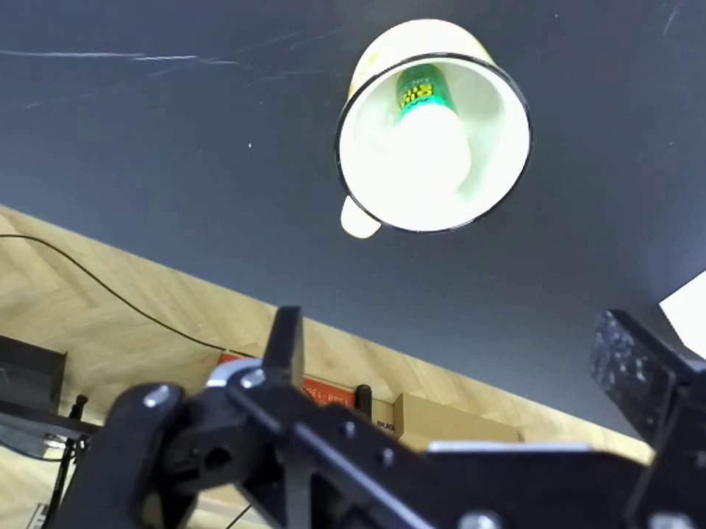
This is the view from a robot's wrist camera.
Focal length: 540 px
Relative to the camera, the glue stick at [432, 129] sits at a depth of 23.9 centimetres.
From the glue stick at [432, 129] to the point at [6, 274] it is 150.7 centimetres.
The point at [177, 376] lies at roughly 164.3 centimetres from the camera.
